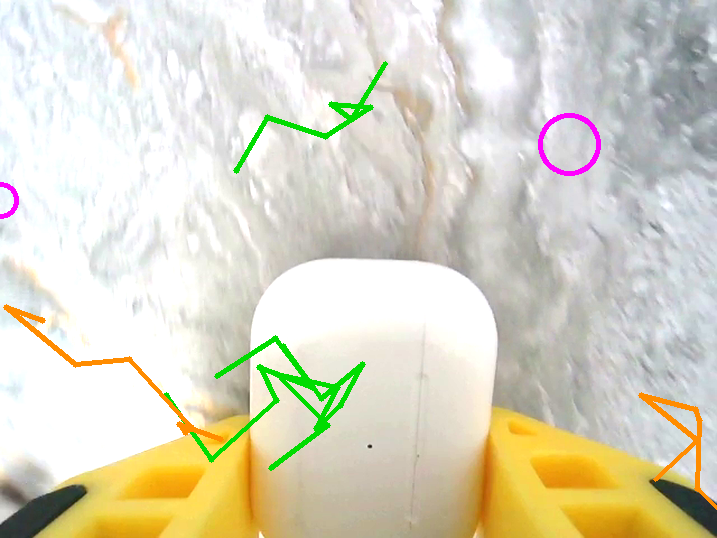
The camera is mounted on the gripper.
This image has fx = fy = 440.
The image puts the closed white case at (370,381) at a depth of 2.8 inches.
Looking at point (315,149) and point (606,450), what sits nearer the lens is point (606,450).
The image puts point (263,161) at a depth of 3.6 inches.
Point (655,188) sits 3.8 inches from the camera.
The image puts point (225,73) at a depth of 3.5 inches.
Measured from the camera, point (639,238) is 3.9 inches away.
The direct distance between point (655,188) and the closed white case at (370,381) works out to 3.1 inches.
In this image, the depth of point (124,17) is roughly 3.4 inches.
